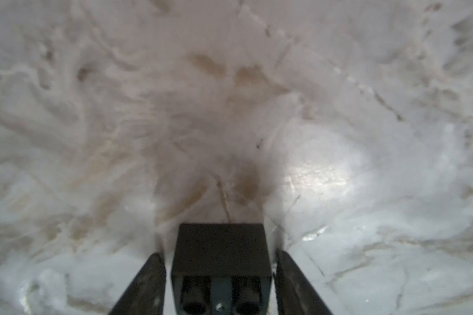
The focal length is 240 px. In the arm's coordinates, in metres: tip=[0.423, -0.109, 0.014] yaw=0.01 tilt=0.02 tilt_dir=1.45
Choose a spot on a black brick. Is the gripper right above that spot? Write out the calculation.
Black brick: at (222, 250)
Where the gripper would land: (221, 264)
Error right in the image ~ 0.000 m
Error up in the image ~ 0.018 m
Image right, in the arm's axes = (cos(yaw), sin(yaw)) = (cos(0.01), sin(0.01)) = (1.000, 0.010)
Image up, in the arm's axes = (-sin(yaw), cos(yaw)) = (-0.010, 1.000)
Move = error right * image right + error up * image up = 0.000 * (1.000, 0.010) + 0.018 * (-0.010, 1.000) = (0.000, 0.018) m
Goal = tip + move = (0.423, -0.109) + (0.000, 0.018) = (0.423, -0.091) m
Distance to move = sqrt(0.000**2 + 0.018**2) = 0.018 m
Lined up (within 0.02 m)? 0.018 < 0.02, so yes
